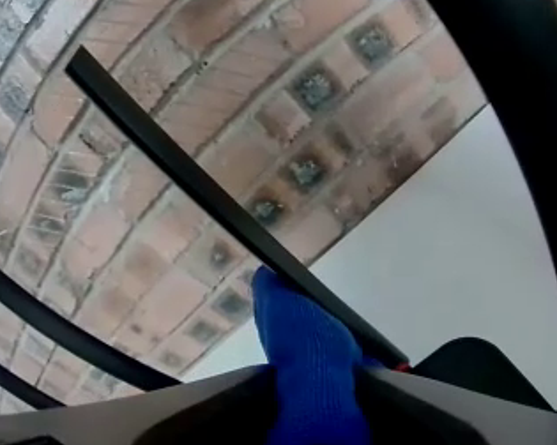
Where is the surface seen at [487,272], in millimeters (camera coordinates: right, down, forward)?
(151, 37, 157)

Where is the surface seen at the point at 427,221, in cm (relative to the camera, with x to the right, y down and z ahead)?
(14.7, -0.2, 23.9)

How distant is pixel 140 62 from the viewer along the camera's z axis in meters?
0.241

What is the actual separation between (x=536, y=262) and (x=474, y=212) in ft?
0.255

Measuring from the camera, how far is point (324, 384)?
8.0 centimetres

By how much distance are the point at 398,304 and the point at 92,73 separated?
0.788 ft

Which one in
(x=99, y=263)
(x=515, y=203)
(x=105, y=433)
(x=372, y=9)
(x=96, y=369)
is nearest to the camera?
(x=105, y=433)

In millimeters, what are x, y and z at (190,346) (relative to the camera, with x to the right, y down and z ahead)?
(-138, 187, 382)

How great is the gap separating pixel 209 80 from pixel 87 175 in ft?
0.569

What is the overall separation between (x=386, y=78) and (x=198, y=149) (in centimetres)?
22.0

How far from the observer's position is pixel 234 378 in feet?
0.274

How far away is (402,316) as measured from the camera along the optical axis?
0.195m

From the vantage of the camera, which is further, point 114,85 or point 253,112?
point 253,112

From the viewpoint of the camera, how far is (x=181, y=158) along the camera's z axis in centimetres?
8.5

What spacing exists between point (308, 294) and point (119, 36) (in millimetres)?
309

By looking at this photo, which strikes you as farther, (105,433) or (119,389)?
(119,389)

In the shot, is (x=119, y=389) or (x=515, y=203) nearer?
(x=515, y=203)

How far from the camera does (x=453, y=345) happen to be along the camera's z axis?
0.365 feet

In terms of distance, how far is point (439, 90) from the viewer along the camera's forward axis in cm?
27.0

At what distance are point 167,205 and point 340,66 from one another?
24.4cm

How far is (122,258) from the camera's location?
12.55 inches

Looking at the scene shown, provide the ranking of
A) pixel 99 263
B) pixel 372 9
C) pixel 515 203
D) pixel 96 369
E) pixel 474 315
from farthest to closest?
pixel 96 369 → pixel 99 263 → pixel 372 9 → pixel 515 203 → pixel 474 315

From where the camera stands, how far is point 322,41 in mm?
246
